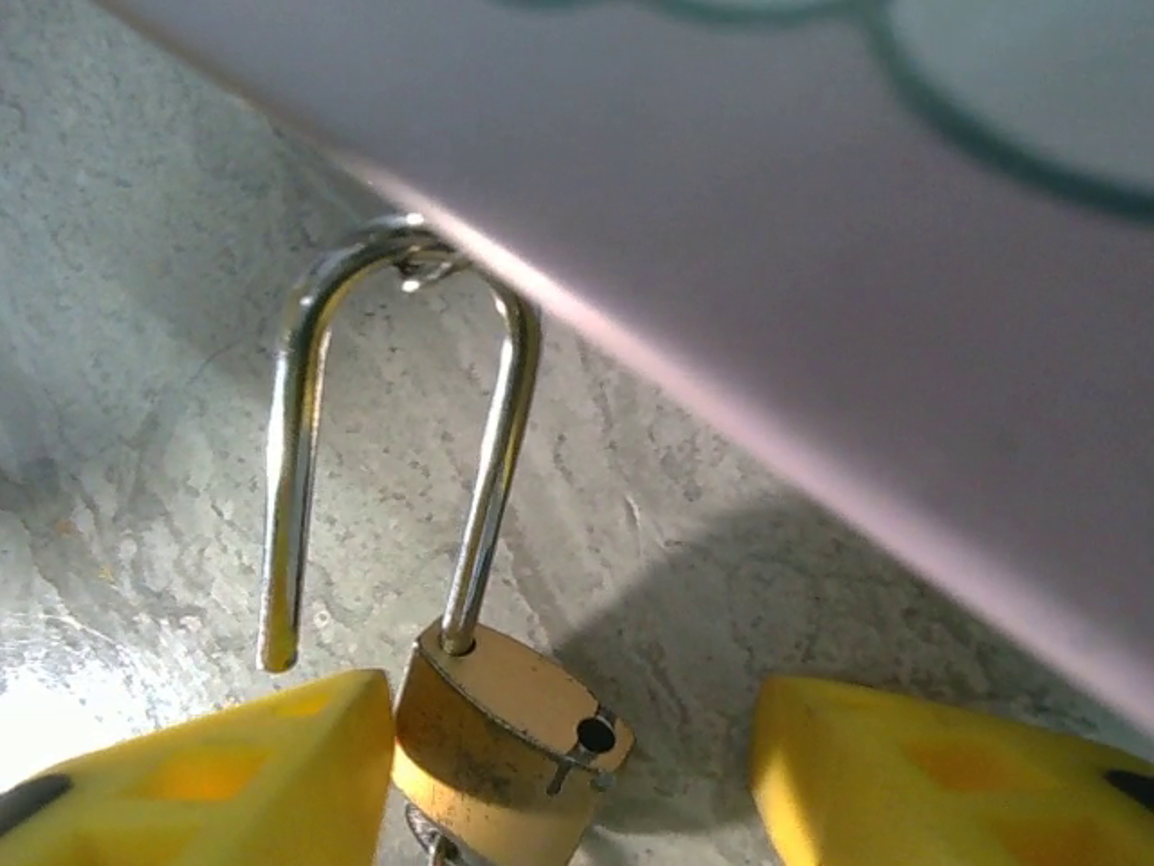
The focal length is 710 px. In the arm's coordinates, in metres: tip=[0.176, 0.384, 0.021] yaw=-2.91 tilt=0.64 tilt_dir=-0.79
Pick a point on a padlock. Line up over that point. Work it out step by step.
Padlock: pixel (511, 753)
Going straight down, the gripper lands at: (587, 700)
Gap right in the image ≈ -0.006 m
Gap up in the image ≈ -0.003 m
Image right, in the arm's axes = (cos(yaw), sin(yaw)) = (cos(-2.91), sin(-2.91)) = (-0.973, -0.230)
Image up, in the arm's axes = (-sin(yaw), cos(yaw)) = (0.230, -0.973)
Move = gap right * image right + gap up * image up = -0.006 * (-0.973, -0.230) + (-0.003) * (0.230, -0.973) = (0.005, 0.004) m
Goal = tip + move = (0.176, 0.384) + (0.005, 0.004) = (0.181, 0.388) m
Distance to move = sqrt(0.005^2 + 0.004^2) = 0.006 m
Already lined up (within 0.02 m)? 0.006 < 0.02, so yes
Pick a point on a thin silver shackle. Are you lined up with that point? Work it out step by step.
Thin silver shackle: pixel (399, 242)
Going straight down, the gripper lands at: (587, 700)
Gap right in the image ≈ -0.002 m
Gap up in the image ≈ 0.050 m
Image right, in the arm's axes = (cos(yaw), sin(yaw)) = (cos(-2.91), sin(-2.91)) = (-0.973, -0.230)
Image up, in the arm's axes = (-sin(yaw), cos(yaw)) = (0.230, -0.973)
Move = gap right * image right + gap up * image up = -0.002 * (-0.973, -0.230) + 0.050 * (0.230, -0.973) = (0.013, -0.048) m
Goal = tip + move = (0.176, 0.384) + (0.013, -0.048) = (0.189, 0.336) m
Distance to move = sqrt(0.013^2 + (-0.048)^2) = 0.050 m
Lined up (within 0.02 m)? 0.050 >= 0.02, so no
